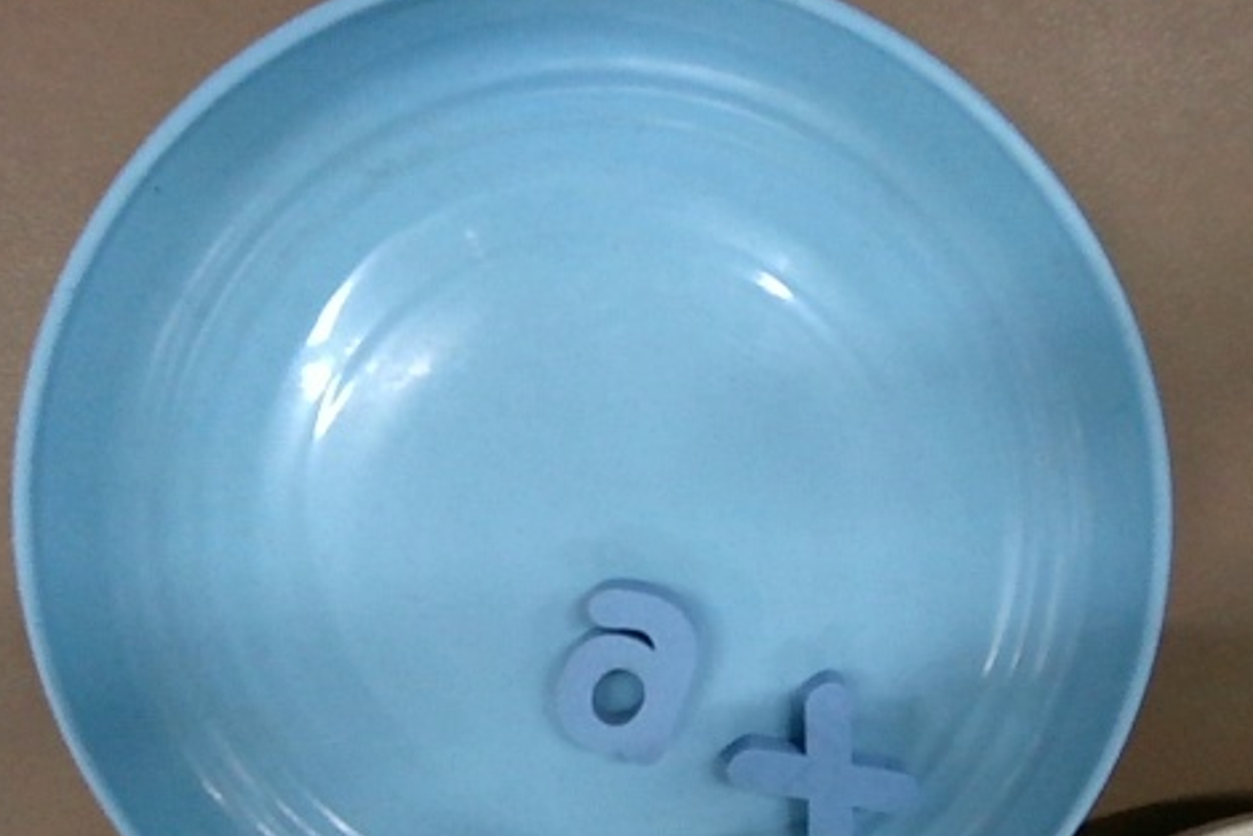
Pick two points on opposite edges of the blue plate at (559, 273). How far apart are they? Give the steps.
True size: about 19.4 cm
Opposite edges: (82, 237), (1105, 777)
Apparent size = sqrt((1105 - 82)^2 + (777 - 237)^2) = 1157 px
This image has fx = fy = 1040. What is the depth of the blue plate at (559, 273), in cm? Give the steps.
Depth = focal length * true size / apparent size = 1040 * 19.4 / 1157 = 17.4 cm
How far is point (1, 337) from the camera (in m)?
0.190
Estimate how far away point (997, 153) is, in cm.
16.4
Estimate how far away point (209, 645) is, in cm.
19.4
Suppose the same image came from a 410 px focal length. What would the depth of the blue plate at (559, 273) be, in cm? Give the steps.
Depth = focal length * true size / apparent size = 410 * 19.4 / 1157 = 6.9 cm
